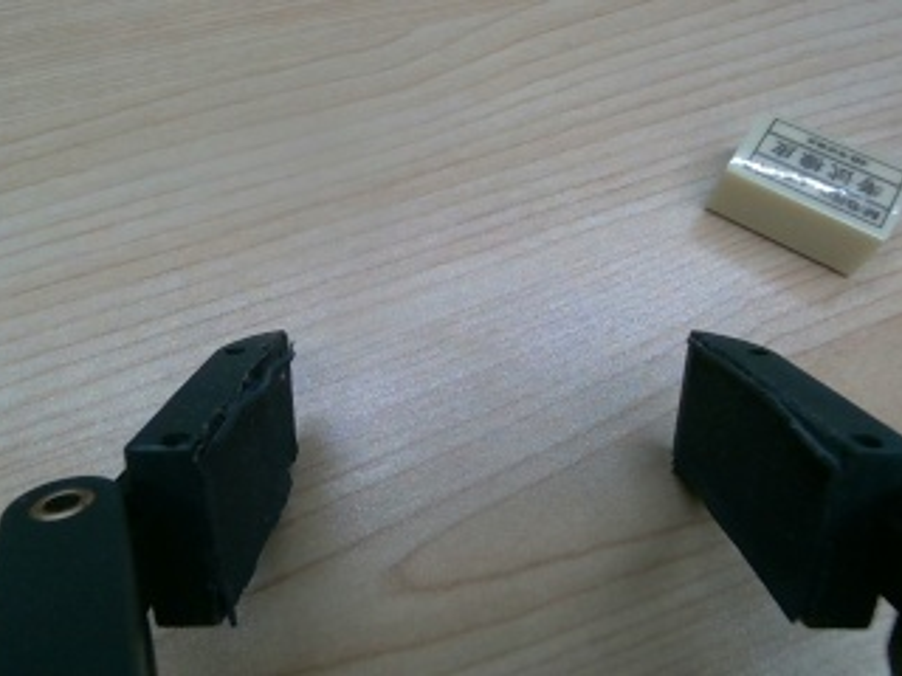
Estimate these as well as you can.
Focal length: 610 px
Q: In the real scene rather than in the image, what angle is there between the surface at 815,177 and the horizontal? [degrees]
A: 2
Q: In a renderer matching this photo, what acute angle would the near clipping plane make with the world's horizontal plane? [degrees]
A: 29
